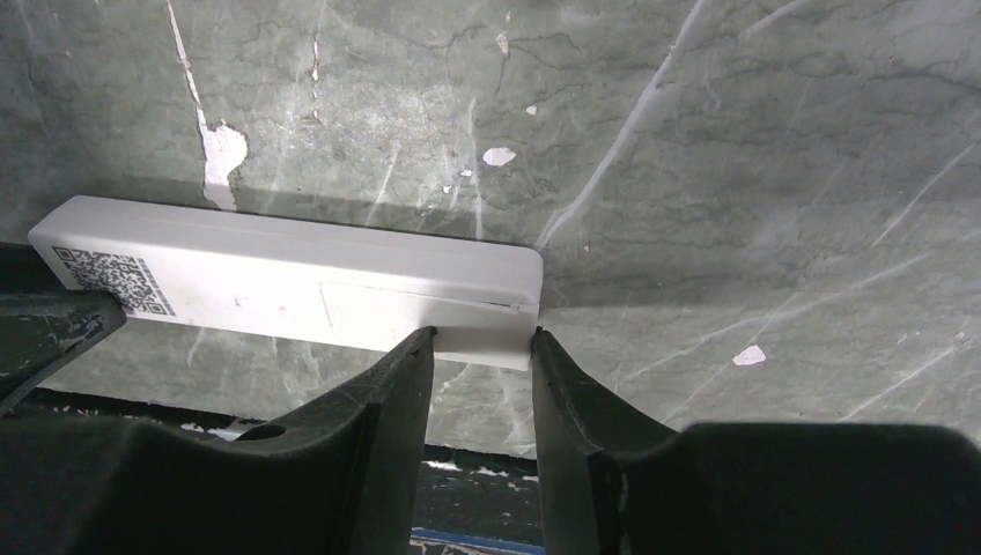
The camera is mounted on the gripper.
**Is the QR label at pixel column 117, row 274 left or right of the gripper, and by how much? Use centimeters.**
10.8 centimeters to the left to line up with the QR label at pixel column 117, row 274.

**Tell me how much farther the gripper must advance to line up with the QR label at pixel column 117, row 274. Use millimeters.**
Estimated 13 millimeters.

